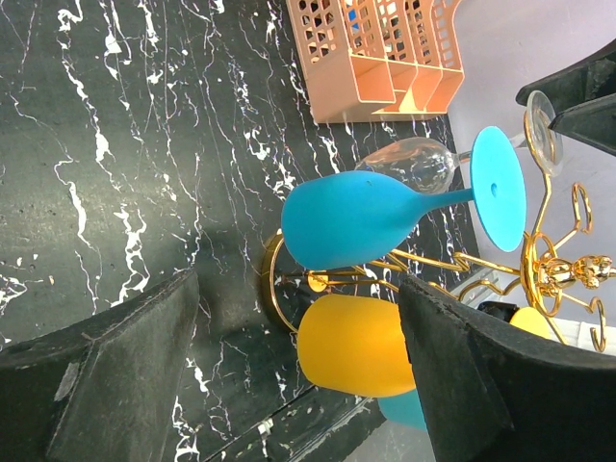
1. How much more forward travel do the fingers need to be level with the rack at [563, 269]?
around 7.5 cm
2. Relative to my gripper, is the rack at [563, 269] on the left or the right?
right
